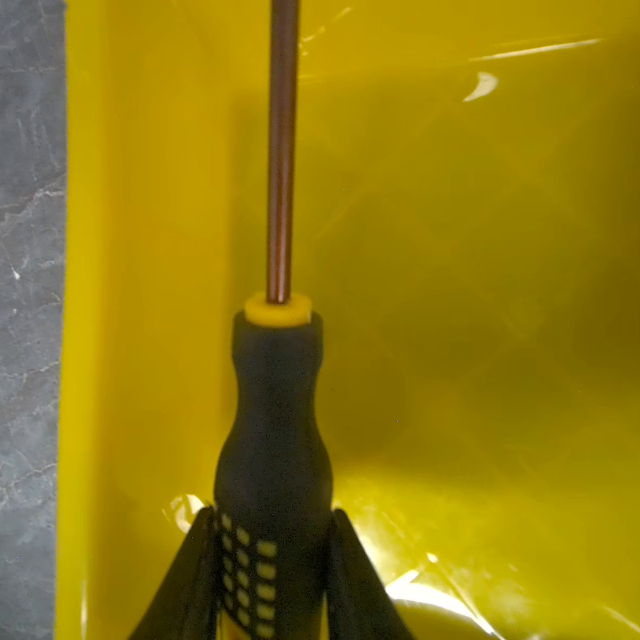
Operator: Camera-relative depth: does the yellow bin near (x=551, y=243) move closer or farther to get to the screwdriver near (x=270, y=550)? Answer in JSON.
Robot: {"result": "closer"}
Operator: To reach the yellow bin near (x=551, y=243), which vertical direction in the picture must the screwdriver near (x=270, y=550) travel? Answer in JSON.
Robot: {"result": "up"}
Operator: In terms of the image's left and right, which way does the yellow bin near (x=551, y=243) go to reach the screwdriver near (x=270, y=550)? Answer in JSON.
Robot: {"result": "left"}
